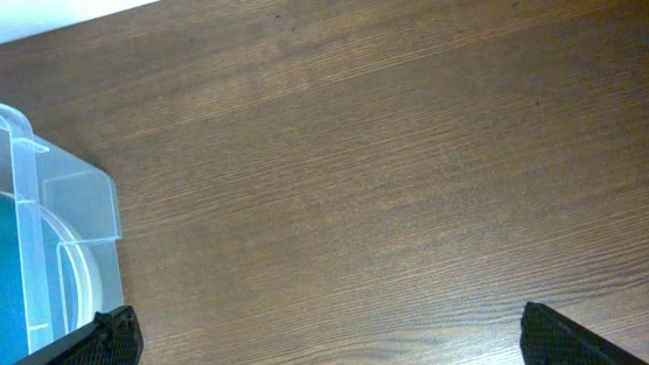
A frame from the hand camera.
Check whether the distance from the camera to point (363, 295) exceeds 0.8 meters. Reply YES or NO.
NO.
